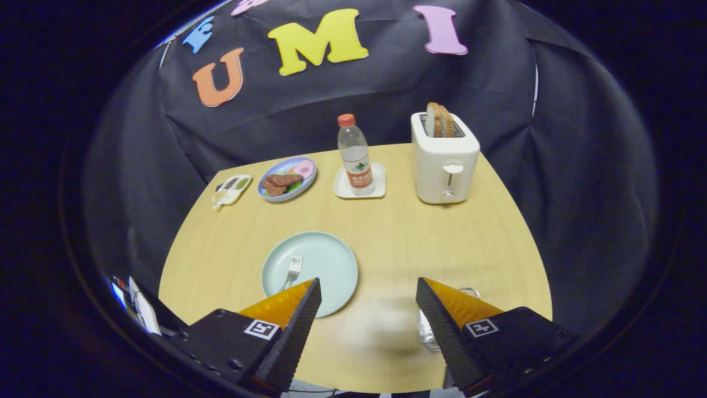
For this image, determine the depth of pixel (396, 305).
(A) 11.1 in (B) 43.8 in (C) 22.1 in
(A) 11.1 in

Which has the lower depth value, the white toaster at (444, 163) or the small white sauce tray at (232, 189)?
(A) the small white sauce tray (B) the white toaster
(B) the white toaster

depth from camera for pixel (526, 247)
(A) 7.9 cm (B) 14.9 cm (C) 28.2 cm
(C) 28.2 cm

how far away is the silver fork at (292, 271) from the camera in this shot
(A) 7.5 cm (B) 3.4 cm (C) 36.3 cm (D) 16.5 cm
(C) 36.3 cm

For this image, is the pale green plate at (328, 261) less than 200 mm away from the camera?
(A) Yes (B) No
(B) No

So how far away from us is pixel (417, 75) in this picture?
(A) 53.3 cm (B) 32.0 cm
(A) 53.3 cm

